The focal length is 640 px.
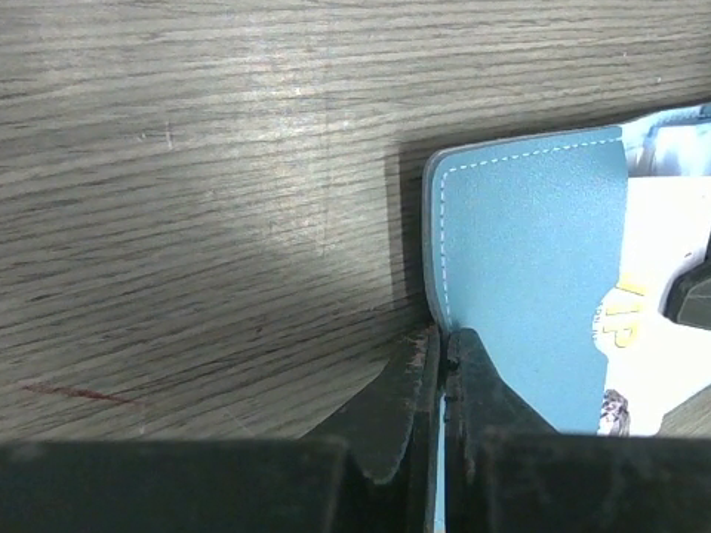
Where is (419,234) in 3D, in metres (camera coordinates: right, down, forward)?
(0.015, -0.007, 0.141)

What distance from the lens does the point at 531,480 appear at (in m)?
0.032

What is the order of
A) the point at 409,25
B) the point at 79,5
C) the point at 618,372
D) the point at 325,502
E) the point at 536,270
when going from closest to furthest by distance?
the point at 325,502 → the point at 79,5 → the point at 409,25 → the point at 536,270 → the point at 618,372

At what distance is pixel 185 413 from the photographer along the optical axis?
12.5 cm

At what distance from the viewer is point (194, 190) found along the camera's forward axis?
0.114 metres

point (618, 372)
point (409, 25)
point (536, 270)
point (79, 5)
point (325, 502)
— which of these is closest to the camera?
point (325, 502)

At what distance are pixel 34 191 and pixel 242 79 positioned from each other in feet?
0.119

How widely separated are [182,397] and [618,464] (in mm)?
103

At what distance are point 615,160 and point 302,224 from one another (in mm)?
81

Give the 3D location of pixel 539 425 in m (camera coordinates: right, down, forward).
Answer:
(0.025, 0.022, 0.084)

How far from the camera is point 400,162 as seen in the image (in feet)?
0.436

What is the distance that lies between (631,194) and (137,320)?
11.9 cm

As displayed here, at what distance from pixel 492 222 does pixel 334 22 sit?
0.053m

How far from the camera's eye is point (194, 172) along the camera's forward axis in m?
0.113

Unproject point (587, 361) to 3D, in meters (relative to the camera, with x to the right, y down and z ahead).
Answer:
(0.063, 0.026, 0.168)

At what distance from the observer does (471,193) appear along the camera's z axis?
0.135m

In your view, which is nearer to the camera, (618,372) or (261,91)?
(261,91)

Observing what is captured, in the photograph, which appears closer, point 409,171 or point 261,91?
point 261,91

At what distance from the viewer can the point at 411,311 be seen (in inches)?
5.75

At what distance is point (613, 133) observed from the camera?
0.152 meters

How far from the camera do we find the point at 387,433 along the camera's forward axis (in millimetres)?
84

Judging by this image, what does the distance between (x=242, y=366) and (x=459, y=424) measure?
0.180 ft

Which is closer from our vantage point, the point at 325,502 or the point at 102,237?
the point at 325,502
